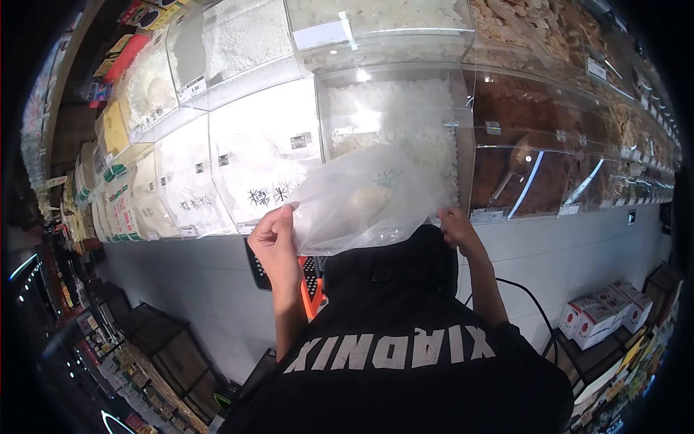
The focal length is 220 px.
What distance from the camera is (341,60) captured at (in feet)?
1.27

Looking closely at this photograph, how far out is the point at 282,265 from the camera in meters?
0.29

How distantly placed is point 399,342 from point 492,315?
23.4cm

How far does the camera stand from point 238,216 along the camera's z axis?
63.2 cm

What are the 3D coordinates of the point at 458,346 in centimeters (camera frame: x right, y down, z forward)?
(12.2, 14.4, 20.6)

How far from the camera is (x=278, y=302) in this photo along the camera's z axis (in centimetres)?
31.2

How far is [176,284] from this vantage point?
1945 millimetres

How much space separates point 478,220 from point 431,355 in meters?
0.43

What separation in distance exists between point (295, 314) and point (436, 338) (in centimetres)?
21.8

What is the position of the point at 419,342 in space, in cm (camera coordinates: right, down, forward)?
(8.0, 14.3, 22.8)

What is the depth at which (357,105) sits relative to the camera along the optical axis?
0.53 metres

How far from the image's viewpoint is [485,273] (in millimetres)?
368

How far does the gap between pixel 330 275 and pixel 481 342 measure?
13.97 inches

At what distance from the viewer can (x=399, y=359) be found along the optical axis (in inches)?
8.22

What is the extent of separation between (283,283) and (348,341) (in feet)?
0.41

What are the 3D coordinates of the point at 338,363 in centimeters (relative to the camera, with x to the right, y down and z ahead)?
(-1.5, 15.7, 21.1)

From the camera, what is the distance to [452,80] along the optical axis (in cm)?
46.2

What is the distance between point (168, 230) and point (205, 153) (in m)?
0.47
